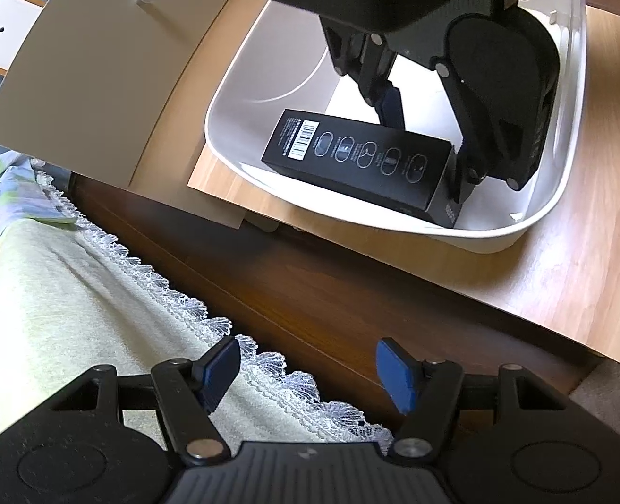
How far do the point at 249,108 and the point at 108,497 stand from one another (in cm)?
25.9

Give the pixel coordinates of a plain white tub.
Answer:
[564,181]

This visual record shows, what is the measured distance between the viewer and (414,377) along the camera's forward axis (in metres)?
0.100

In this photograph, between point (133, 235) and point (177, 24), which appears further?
point (133, 235)

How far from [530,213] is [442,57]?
13.7 centimetres

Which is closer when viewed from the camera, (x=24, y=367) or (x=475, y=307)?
(x=24, y=367)

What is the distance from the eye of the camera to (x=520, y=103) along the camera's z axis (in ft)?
0.300

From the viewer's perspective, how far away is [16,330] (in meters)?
0.226

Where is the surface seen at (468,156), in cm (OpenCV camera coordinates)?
(6.8, -4.2, 13.9)

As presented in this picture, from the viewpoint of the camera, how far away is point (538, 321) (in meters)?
0.200

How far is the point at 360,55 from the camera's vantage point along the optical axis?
6.37 inches

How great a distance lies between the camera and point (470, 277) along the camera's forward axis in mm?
226

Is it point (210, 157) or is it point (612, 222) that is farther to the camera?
point (210, 157)

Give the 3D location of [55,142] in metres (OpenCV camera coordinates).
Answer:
(-0.249, -0.110, 0.271)

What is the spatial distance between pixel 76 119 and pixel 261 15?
206 millimetres

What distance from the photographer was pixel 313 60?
28.0cm

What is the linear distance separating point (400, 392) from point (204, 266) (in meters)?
0.613

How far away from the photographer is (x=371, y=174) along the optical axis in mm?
187
